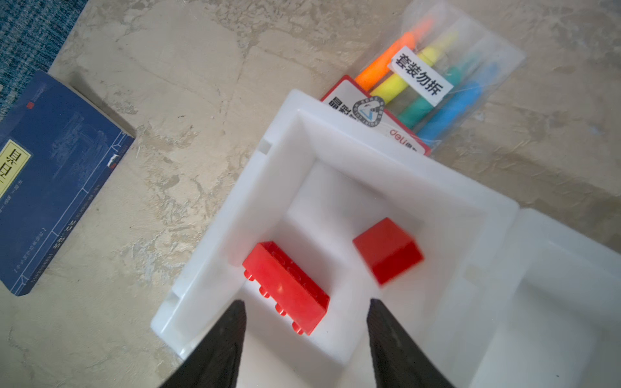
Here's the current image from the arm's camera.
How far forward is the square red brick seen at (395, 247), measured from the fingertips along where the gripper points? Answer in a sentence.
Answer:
The forward distance from the fingertips along the approach axis to the square red brick seen at (395, 247) is 0.045 m.
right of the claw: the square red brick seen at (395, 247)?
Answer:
Yep
